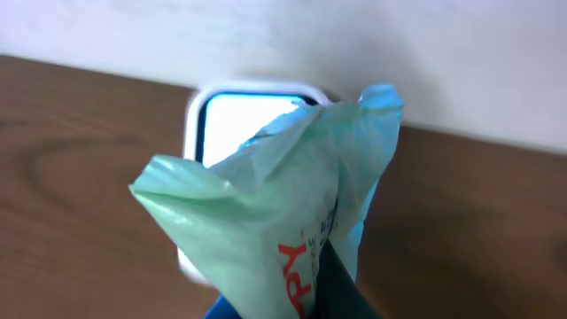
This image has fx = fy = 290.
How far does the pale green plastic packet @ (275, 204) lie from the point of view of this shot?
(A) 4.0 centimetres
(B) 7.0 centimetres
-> B
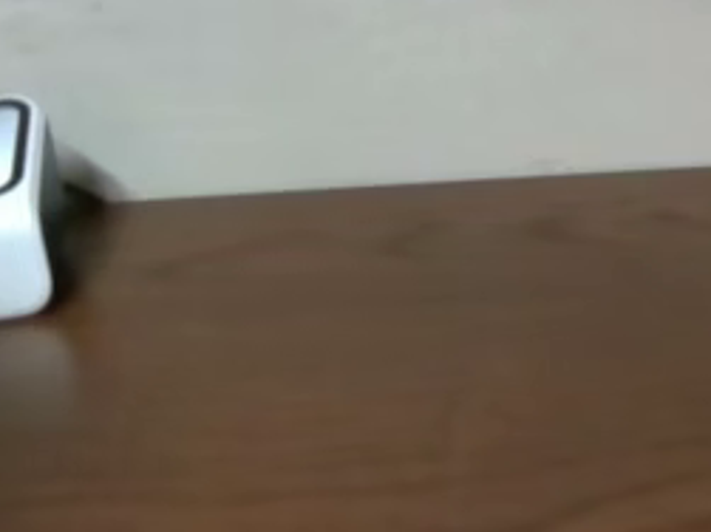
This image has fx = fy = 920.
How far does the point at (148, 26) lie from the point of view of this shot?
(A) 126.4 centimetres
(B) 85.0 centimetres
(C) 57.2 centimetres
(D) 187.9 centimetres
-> C
